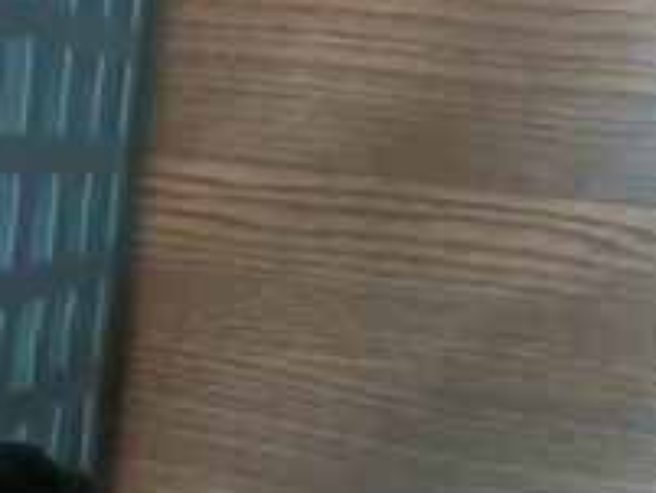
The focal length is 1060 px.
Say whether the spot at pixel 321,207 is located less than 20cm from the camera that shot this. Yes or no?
no
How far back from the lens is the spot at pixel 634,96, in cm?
36.4cm
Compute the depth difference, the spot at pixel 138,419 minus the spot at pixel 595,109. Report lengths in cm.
6.1cm
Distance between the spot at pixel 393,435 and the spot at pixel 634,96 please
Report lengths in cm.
15.1cm
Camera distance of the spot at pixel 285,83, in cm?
40.4cm
